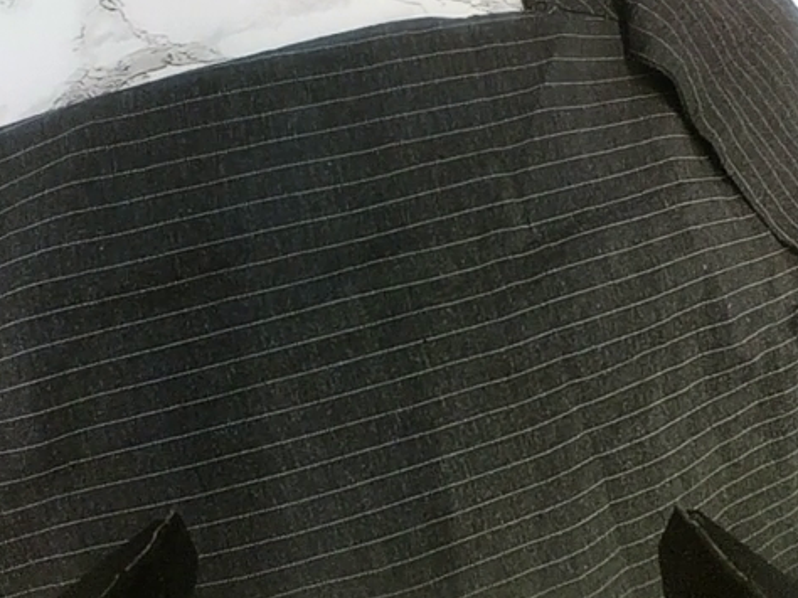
the shirt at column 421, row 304 distance along gripper axis = 13.3 cm
the shirt lateral position vs fingertips = Left by 0.2 cm
